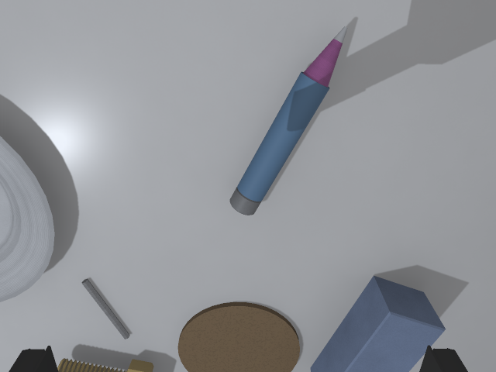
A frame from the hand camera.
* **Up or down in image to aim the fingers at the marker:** up
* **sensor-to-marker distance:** 0.195 m
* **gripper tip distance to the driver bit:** 0.190 m
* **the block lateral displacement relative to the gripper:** 0.088 m to the right
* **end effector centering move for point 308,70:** 0.034 m to the right, then 0.067 m up
